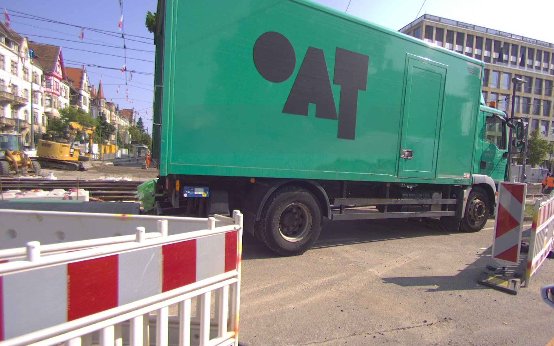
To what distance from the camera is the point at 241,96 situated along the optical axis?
12.5ft

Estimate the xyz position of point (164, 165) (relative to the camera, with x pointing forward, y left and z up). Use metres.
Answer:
(3.41, 1.38, 0.11)

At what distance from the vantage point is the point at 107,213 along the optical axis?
4.38 meters

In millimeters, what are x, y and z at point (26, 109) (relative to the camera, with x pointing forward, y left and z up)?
(49630, 44125, 11030)

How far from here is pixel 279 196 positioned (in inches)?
162

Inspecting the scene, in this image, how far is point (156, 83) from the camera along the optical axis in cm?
329

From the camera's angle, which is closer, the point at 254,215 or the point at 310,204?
the point at 254,215

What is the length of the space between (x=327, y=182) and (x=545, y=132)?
73102 millimetres

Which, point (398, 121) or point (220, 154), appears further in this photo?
point (398, 121)

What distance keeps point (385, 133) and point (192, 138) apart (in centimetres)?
330

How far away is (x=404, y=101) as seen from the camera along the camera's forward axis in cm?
513

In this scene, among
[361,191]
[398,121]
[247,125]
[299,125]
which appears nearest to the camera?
[247,125]

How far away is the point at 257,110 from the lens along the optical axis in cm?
390

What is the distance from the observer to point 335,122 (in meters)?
4.42

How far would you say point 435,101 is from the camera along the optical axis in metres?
5.50

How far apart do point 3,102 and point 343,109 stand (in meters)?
58.8

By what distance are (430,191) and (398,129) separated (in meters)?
1.66

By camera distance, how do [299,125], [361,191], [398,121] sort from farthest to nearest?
[361,191] → [398,121] → [299,125]

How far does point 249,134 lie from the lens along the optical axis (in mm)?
3874

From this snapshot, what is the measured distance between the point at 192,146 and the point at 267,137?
1021 millimetres

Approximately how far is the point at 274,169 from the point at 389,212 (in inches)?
101

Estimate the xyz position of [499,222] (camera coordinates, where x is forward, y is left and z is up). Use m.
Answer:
(3.91, -3.03, -0.63)

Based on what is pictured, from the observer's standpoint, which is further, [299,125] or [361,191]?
[361,191]
